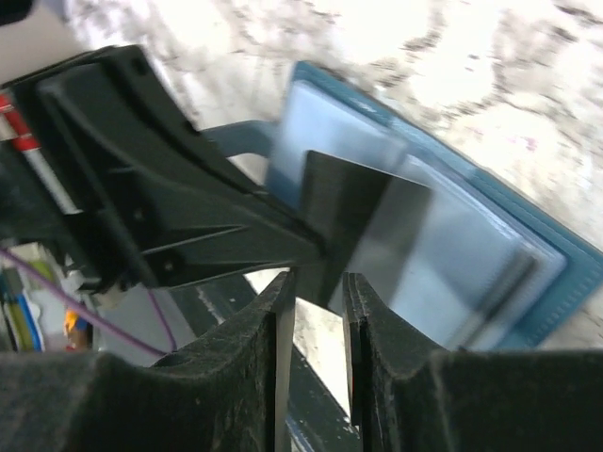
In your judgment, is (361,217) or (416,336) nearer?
(416,336)

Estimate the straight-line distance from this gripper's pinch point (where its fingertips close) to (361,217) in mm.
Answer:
43

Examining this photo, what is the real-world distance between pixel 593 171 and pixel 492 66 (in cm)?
5.1

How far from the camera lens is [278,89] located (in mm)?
238

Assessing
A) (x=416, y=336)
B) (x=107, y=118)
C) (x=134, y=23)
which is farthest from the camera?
(x=134, y=23)

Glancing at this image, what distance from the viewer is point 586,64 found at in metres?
0.119

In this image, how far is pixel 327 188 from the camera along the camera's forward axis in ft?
0.597

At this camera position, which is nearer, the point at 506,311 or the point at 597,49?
the point at 597,49

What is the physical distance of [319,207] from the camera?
0.187 metres

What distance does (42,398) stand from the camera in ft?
0.108

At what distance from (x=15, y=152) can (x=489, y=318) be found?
185 millimetres

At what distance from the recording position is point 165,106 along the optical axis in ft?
0.600

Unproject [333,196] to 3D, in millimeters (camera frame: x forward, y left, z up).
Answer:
(182, -14, 13)

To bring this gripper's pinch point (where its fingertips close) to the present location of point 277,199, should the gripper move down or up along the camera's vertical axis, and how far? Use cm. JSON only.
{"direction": "up", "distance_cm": 3.2}

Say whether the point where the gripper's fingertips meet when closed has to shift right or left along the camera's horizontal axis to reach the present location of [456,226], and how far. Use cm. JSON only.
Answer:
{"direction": "right", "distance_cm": 5.2}

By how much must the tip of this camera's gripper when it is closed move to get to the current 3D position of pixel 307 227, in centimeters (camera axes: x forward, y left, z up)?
(4.1, 0.4, 1.9)

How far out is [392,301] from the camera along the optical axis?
7.20 inches

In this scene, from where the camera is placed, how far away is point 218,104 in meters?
0.293

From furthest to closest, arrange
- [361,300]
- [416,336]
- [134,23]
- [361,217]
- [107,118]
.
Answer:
[134,23]
[361,217]
[107,118]
[361,300]
[416,336]

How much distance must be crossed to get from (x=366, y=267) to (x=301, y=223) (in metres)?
0.036

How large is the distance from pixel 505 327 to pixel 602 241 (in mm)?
45

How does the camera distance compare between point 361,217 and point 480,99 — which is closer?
point 480,99

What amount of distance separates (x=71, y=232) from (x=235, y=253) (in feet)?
0.221

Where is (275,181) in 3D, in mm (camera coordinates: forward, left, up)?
(211, 13, 23)

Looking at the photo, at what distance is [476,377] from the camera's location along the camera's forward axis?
0.102 ft

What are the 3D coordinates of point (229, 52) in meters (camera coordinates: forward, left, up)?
(0.269, 0.046, 0.112)

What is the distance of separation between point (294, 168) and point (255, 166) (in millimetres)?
56
